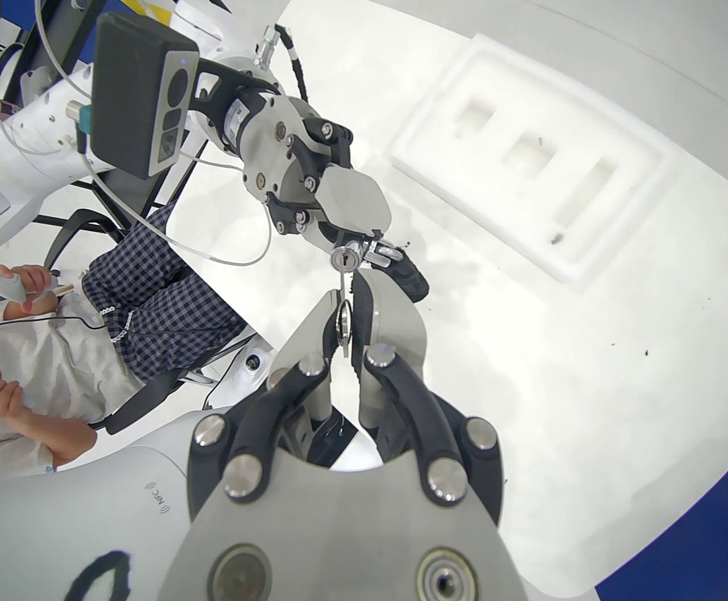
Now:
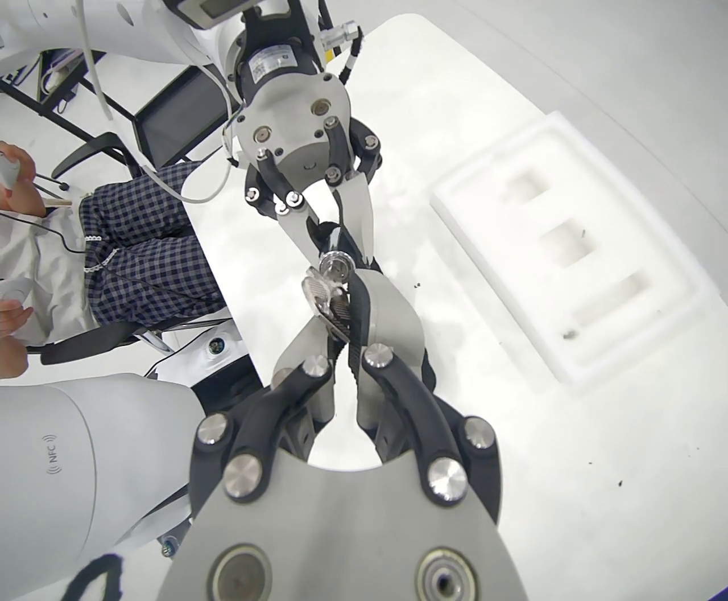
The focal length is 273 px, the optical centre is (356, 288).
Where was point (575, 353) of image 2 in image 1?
[567, 253]
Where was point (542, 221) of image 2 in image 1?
[499, 143]
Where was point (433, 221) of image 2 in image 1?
[401, 180]
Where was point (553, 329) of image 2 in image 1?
[540, 239]
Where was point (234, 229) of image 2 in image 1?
[227, 255]
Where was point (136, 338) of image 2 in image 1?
[181, 381]
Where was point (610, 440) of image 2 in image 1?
[624, 318]
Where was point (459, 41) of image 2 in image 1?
out of view
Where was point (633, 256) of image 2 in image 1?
[593, 146]
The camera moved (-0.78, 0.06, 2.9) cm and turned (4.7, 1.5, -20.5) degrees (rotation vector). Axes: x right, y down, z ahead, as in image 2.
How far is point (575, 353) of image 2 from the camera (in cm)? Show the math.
Match in image 1: (567, 253)
Lens distortion: too large to triangulate
Depth by eye ~ 30.5 cm
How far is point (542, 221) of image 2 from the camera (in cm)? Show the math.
Match in image 1: (499, 143)
Lens distortion: too large to triangulate
Depth by eye ~ 34.5 cm
